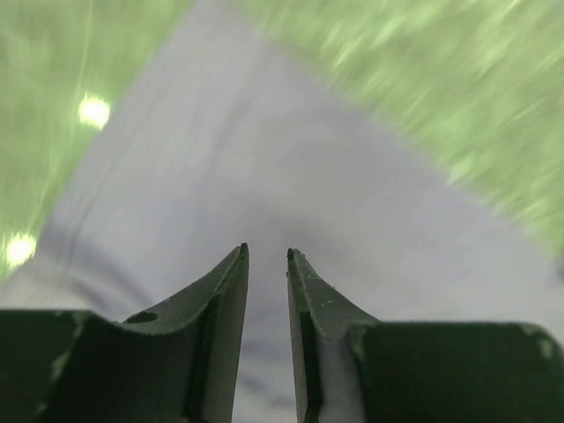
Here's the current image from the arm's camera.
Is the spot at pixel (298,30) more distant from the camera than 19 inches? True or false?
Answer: false
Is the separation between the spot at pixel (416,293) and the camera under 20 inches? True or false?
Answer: true
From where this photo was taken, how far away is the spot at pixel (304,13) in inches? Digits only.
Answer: 9.7
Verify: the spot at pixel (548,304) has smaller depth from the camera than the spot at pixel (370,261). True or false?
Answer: false
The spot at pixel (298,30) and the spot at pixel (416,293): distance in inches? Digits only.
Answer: 9.1
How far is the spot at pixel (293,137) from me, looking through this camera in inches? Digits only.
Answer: 10.0
